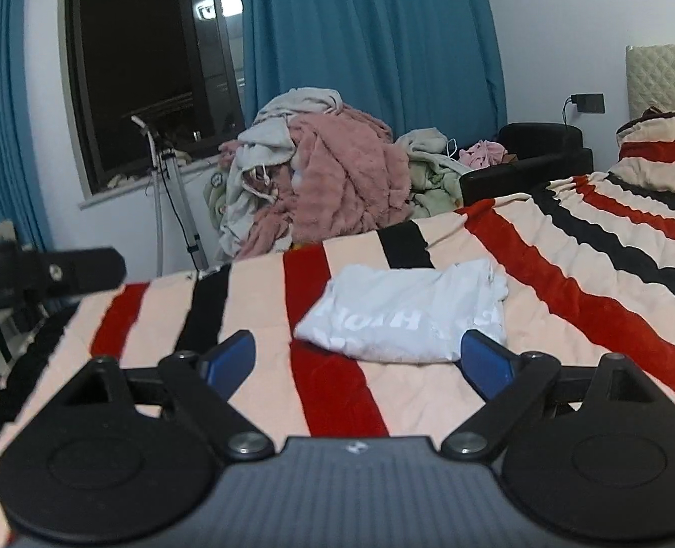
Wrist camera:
(1) Estimate the distance from the camera to the spot at 200,44.
Solution: Looks like 1.62 m.
(2) What's the depth to the spot at 572,81?
Solution: Maybe 1.30 m.
(3) Tell me how far it is between the spot at 377,48 and the spot at 200,44.
Solution: Close to 0.95 m.
